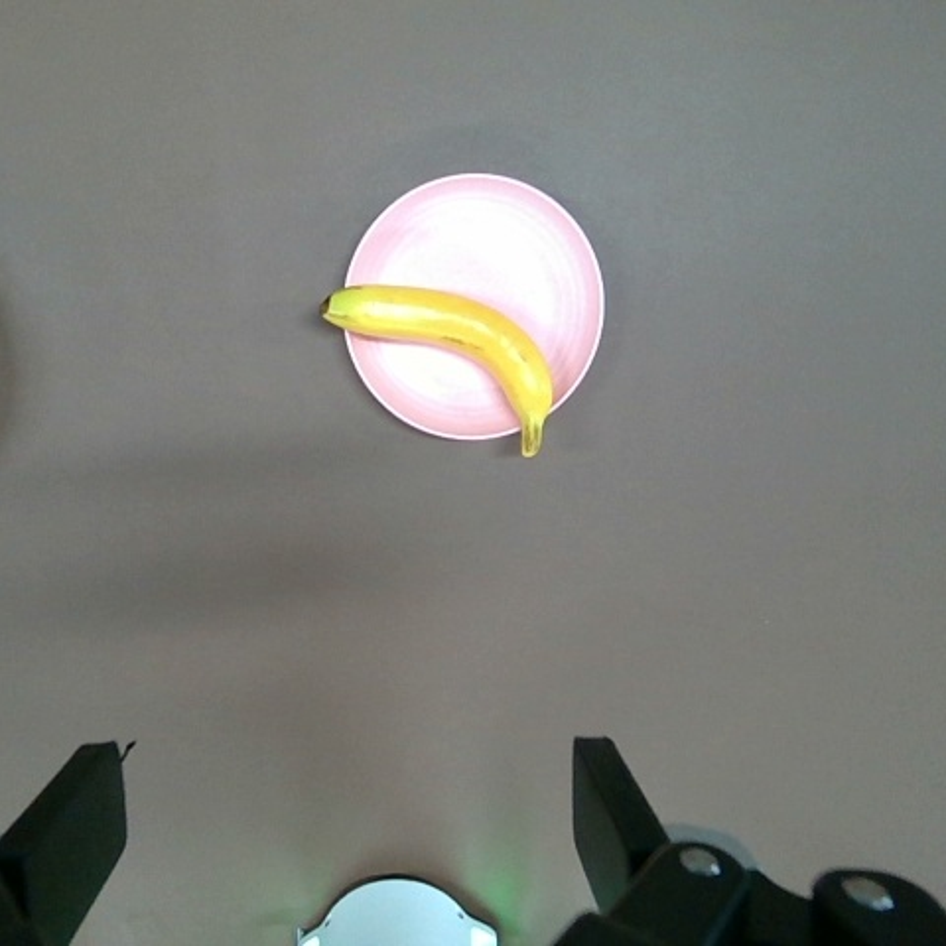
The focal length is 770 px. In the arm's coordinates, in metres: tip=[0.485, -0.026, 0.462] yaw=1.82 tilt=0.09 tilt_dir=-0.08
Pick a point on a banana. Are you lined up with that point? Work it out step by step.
Banana: pixel (405, 314)
Spot straight below the gripper: (396, 435)
Error right in the image ≈ 0.008 m
Error up in the image ≈ 0.096 m
Image right, in the arm's axes = (cos(yaw), sin(yaw)) = (cos(1.82), sin(1.82)) = (-0.247, 0.969)
Image up, in the arm's axes = (-sin(yaw), cos(yaw)) = (-0.969, -0.247)
Move = error right · image right + error up · image up = 0.008 · (-0.247, 0.969) + 0.096 · (-0.969, -0.247) = (-0.095, -0.016) m
Goal = tip + move = (0.485, -0.026) + (-0.095, -0.016) = (0.390, -0.042) m
Length of the move = √((-0.095)² + (-0.016)²) = 0.096 m
Lined up (within 0.02 m)? 0.096 ≥ 0.02, so no
